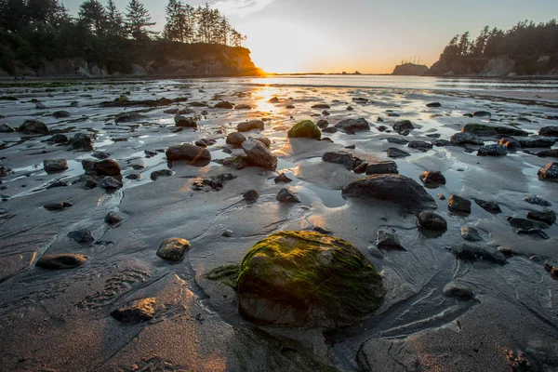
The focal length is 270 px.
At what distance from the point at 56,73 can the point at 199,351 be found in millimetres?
80194

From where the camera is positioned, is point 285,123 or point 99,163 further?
point 285,123

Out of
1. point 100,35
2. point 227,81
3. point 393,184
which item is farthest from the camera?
point 100,35

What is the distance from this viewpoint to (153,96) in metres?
21.7

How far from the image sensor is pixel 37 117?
11.9 m

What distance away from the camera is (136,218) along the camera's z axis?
3.63 meters

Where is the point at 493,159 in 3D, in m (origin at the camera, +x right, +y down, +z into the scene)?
(4.84, -0.60, 6.20)

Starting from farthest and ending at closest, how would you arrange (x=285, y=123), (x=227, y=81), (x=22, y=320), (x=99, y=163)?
(x=227, y=81), (x=285, y=123), (x=99, y=163), (x=22, y=320)

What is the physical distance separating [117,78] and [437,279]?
232 ft

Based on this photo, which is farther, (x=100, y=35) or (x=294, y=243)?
(x=100, y=35)

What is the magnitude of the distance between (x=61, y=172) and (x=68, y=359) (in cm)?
471

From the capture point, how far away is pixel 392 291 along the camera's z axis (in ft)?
7.89

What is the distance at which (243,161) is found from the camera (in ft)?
18.4

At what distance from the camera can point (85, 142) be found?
696 cm

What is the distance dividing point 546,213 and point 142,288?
484 cm

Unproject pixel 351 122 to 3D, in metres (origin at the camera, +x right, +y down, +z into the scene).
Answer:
(2.45, -2.17, 9.34)

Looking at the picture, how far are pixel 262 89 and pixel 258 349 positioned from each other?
102 feet

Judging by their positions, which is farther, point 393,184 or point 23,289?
point 393,184

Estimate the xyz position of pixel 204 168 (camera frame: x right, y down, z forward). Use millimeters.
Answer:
(-1505, -346, 5516)

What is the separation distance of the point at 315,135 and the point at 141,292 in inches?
253

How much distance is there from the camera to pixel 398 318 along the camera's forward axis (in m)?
2.14

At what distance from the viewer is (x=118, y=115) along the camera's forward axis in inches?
452

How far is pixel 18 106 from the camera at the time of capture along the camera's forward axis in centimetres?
1534
